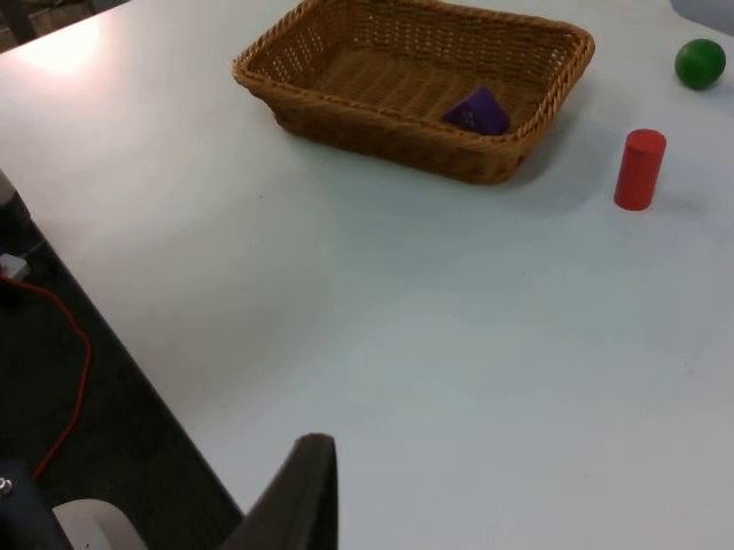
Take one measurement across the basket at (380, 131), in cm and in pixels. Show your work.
True size ≈ 30.3 cm
Edge pixels: (239, 56), (559, 109)
Size in pixels = √((559 − 239)² + (109 − 56)²) = 324 px
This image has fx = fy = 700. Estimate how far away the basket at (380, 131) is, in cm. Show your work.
Distance = focal length × true size ÷ size in pixels = 700 × 30.3 ÷ 324 = 65.5 cm
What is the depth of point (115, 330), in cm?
52.6
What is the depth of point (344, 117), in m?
0.595
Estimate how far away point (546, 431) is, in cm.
44.0
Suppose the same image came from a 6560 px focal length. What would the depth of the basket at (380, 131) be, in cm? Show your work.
Distance = focal length × true size ÷ size in pixels = 6560 × 30.3 ÷ 324 = 613.5 cm
